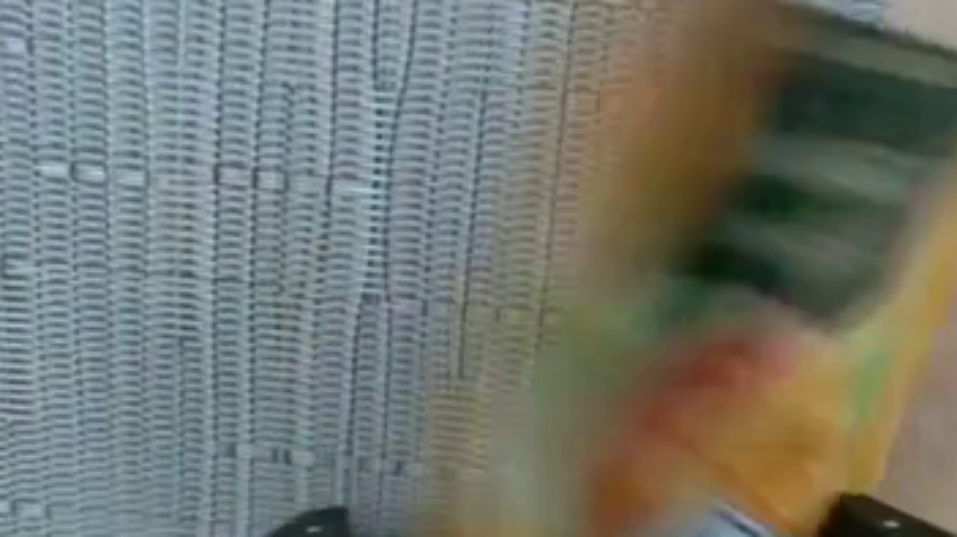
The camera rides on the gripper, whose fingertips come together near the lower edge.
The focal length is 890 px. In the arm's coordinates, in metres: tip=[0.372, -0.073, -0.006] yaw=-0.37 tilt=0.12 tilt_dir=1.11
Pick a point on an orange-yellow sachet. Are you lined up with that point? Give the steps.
Orange-yellow sachet: pixel (712, 415)
Where the gripper would land: (579, 522)
Error right in the picture ≈ 0.012 m
Error up in the picture ≈ 0.019 m
Picture right, in the arm's axes = (cos(yaw), sin(yaw)) = (cos(-0.37), sin(-0.37)) = (0.932, -0.362)
Picture up, in the arm's axes = (-sin(yaw), cos(yaw)) = (0.362, 0.932)
Move = error right × picture right + error up × picture up = 0.012 × (0.932, -0.362) + 0.019 × (0.362, 0.932) = (0.018, 0.013) m
Goal = tip + move = (0.372, -0.073) + (0.018, 0.013) = (0.390, -0.060) m
Length of the move = √(0.018² + 0.013²) = 0.022 m
Lined up (within 0.02 m)? 0.022 ≥ 0.02, so no
